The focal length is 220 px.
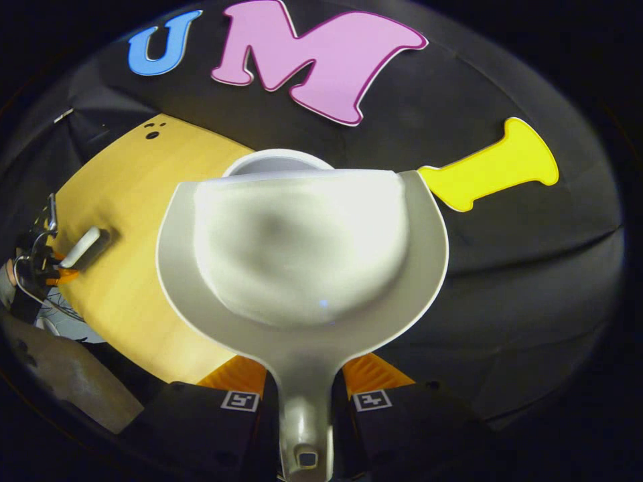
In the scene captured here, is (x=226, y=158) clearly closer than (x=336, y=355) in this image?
No

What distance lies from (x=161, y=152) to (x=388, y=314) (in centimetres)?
79.6

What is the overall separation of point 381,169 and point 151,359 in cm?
72.2

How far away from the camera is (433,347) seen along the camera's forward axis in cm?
61.3

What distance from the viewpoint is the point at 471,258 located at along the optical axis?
55.4 cm

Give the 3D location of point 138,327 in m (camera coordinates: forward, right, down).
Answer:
(0.317, -0.413, 0.225)

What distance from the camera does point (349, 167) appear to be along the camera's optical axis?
477mm

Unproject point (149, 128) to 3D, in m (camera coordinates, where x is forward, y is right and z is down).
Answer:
(0.526, -0.670, -0.523)

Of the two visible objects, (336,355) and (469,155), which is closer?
(336,355)

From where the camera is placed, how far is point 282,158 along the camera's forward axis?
354mm

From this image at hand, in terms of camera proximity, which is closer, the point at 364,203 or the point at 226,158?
the point at 364,203

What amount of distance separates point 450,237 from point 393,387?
1.890 ft

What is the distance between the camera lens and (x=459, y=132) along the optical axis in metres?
0.26

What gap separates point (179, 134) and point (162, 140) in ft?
0.23

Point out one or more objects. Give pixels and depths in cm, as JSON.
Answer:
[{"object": "dustpan", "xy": [303, 262], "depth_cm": 16.8}]

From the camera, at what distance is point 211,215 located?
0.546 ft

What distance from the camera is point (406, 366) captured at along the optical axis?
25.95 inches

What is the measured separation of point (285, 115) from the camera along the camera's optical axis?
1.272 feet
